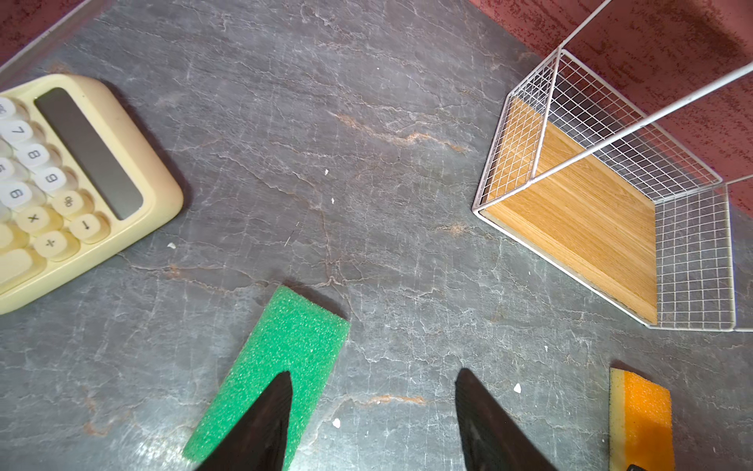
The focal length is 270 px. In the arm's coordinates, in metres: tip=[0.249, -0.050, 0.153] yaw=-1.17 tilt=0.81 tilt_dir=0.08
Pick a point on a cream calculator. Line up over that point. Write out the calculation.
Cream calculator: pixel (77, 183)
Where the gripper would land: (320, 349)
Gap right in the picture ~ -0.174 m
Gap up in the picture ~ 0.108 m
Picture right, in the arm's axes = (cos(yaw), sin(yaw)) = (cos(-1.17), sin(-1.17)) = (0.390, -0.921)
Picture up, in the arm's axes = (-sin(yaw), cos(yaw)) = (0.921, 0.390)
Move = gap right * picture right + gap up * picture up = -0.174 * (0.390, -0.921) + 0.108 * (0.921, 0.390) = (0.032, 0.202) m
Target = tip + move = (0.249, -0.050) + (0.032, 0.202) = (0.281, 0.152) m
Distance to move = sqrt(0.032**2 + 0.202**2) = 0.205 m
Lined up already (within 0.02 m)? 0.205 >= 0.02, so no
